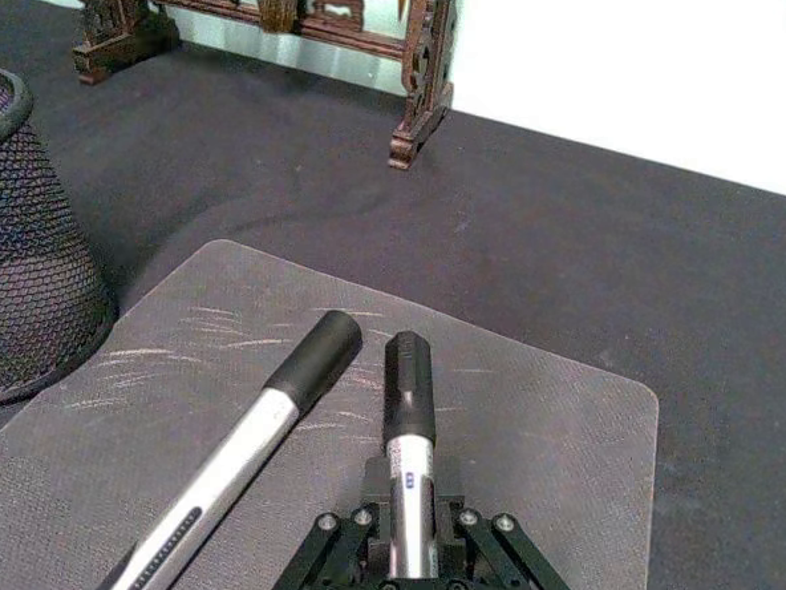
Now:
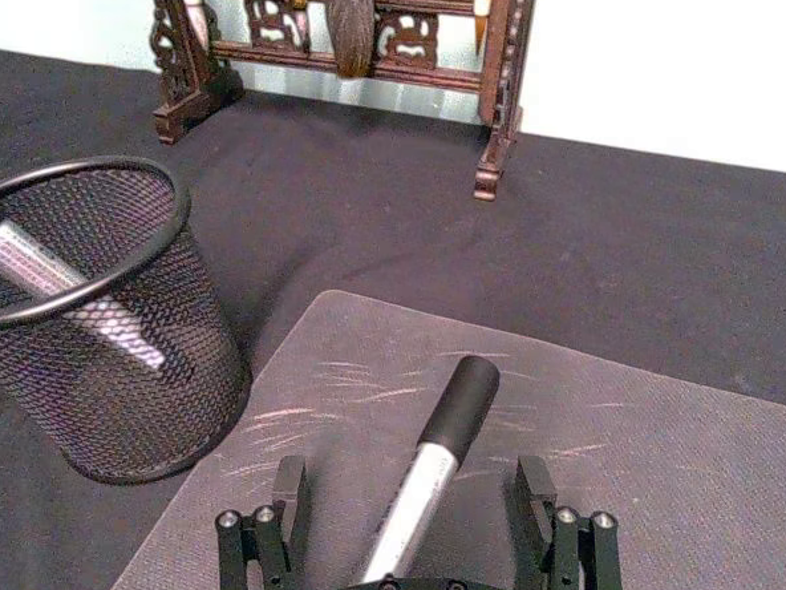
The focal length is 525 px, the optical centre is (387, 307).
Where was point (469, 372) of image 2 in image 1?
[328, 326]
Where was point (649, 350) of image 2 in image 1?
[523, 322]
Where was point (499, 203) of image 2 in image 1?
[411, 172]
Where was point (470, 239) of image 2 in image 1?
[373, 204]
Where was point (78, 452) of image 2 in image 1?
out of view
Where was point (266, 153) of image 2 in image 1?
[188, 103]
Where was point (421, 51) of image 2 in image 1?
[348, 12]
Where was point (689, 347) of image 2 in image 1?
[563, 323]
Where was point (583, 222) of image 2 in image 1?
[489, 198]
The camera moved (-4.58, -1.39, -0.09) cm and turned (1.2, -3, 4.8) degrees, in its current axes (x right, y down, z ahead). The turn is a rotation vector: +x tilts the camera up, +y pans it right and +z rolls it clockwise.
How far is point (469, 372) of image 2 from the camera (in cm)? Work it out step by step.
Same point in image 1: (328, 326)
Lens distortion: small
Corrected for the turn = (328, 326) rotated by (-1.2, 3, -4.8) degrees = (358, 341)
Parallax in x = 358 − 469 = -111 px
Pixels from centre = 358 − 387 = -29 px
Depth = (focal length × move right − pixels from centre × move ahead) / parallax = (525 × (-4.58) − (-29) × (-0.09)) / (-111) = (-2404.5 − 2.61) / (-111) = -2407.11 / (-111) = 21.7 cm
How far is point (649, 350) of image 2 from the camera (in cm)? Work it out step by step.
Same point in image 1: (523, 322)
Lens distortion: small
Corrected for the turn = (523, 322) rotated by (-1.2, 3, -4.8) degrees = (554, 321)
Parallax in x = 554 − 649 = -95 px
Pixels from centre = 554 − 387 = 167 px
Depth = (focal length × move right − pixels from centre × move ahead) / parallax = (525 × (-4.58) − 167 × (-0.09)) / (-95) = (-2404.5 − (-15.03)) / (-95) = -2389.47 / (-95) = 25.2 cm
